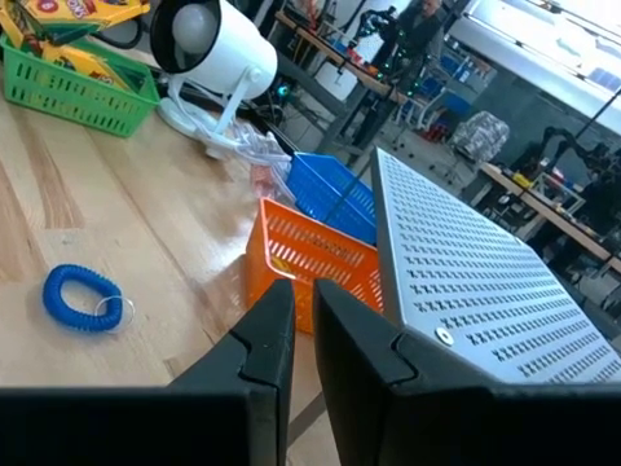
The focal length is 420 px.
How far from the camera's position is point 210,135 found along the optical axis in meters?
0.510

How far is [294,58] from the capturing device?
140.46 inches

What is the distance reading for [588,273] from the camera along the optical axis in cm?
313.2

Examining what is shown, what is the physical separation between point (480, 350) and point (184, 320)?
197 millimetres

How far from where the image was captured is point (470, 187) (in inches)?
122.39

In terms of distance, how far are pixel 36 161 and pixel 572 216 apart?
3.163m

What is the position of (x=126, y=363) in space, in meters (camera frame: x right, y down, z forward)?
(-0.113, 0.079, 0.248)

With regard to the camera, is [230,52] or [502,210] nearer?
[230,52]

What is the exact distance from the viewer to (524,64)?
4.814 m

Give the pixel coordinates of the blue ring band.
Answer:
(80, 295)

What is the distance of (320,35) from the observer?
3501 mm

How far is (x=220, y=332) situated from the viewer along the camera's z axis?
31.6 cm

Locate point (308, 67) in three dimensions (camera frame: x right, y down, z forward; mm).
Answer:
(-23, -1400, 3573)

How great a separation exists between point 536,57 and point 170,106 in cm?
522.5

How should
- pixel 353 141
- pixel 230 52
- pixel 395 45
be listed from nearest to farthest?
pixel 230 52 → pixel 395 45 → pixel 353 141

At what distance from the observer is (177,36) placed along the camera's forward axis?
49.0 cm

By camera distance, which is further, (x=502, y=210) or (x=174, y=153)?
(x=502, y=210)

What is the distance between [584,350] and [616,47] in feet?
17.083
